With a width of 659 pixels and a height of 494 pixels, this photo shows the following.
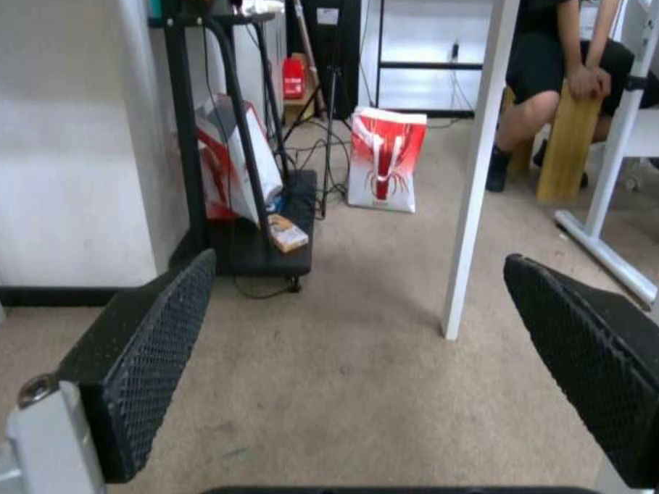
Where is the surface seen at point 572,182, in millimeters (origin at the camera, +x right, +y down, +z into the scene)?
(1147, -228, 1660)

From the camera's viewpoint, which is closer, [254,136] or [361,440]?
[361,440]

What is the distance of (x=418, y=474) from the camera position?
63.5 centimetres

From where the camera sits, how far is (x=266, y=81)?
4.302ft

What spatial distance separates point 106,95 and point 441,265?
1006mm

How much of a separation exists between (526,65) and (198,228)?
1361mm

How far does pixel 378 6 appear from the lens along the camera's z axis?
99.56 inches

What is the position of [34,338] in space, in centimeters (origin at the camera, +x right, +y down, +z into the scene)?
(-75.6, 17.6, 89.4)

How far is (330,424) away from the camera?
725 millimetres

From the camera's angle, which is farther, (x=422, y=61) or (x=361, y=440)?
(x=422, y=61)

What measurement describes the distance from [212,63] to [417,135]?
78.6cm

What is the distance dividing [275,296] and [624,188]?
1.801m

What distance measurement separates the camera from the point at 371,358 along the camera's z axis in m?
0.865

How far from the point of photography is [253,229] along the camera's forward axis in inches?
46.12

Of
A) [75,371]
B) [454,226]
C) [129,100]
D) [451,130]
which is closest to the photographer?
[75,371]

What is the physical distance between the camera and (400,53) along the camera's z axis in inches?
106.22

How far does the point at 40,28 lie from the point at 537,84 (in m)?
1.584

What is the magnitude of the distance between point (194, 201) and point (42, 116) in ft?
1.214

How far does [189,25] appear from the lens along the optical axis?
86.2cm

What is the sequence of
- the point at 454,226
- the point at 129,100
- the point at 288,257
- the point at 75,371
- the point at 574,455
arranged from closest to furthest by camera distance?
the point at 75,371 → the point at 574,455 → the point at 129,100 → the point at 288,257 → the point at 454,226

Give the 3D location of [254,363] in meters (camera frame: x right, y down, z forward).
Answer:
(-0.179, 0.211, 0.848)

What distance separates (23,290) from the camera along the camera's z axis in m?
0.968
